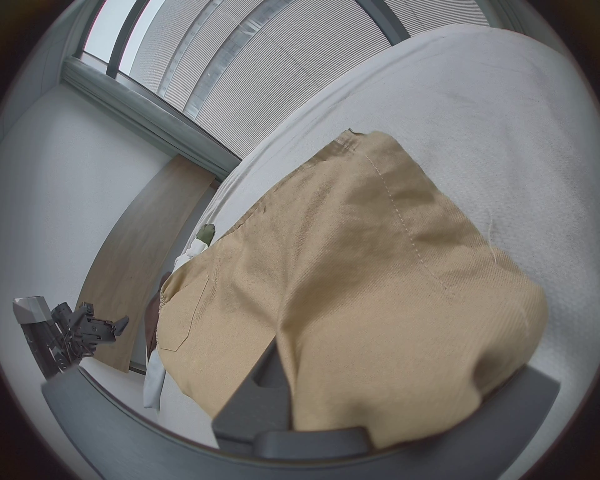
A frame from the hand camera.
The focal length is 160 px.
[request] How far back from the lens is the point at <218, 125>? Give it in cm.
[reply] 97.0
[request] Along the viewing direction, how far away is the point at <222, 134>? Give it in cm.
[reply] 103.7
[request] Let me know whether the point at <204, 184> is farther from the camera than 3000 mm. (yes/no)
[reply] no
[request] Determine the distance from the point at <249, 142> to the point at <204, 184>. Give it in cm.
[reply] 48.1
